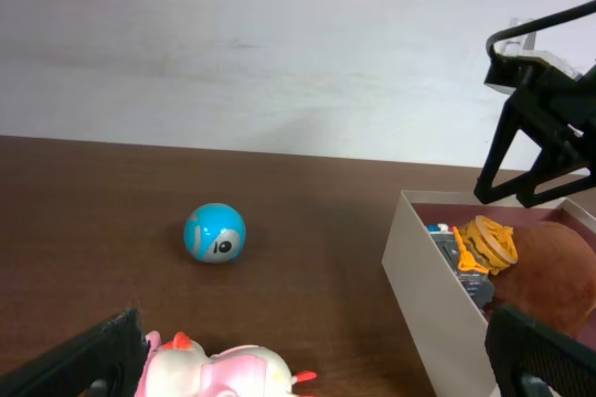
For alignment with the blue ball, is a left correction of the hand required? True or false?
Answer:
True.
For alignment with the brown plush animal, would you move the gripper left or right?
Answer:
right
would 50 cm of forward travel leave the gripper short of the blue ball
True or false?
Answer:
False.
